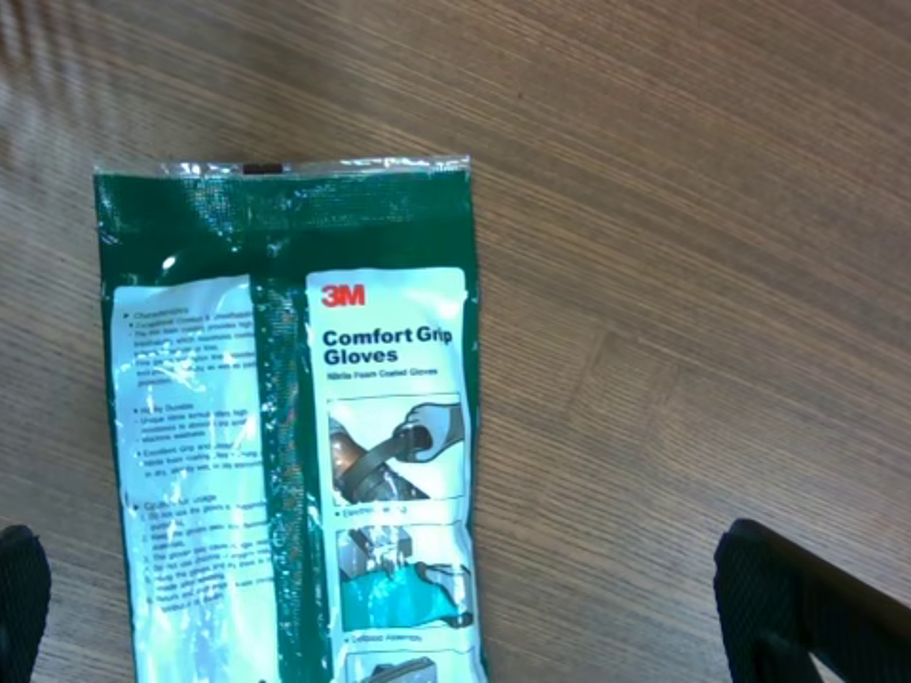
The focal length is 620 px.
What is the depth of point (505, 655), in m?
0.247
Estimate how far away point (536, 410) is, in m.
0.254
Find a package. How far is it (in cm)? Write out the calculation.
Position in the image: (291, 277)
Endpoints: (112, 427), (476, 419)
Apparent span = sqrt((476 - 112)^2 + (427 - 419)^2) = 364 px
Physical span ≈ 13.3 cm
Distance from the camera = focal length * physical span / apparent span = 620 * 13.3 / 364 = 22.7 cm
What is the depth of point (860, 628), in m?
0.068
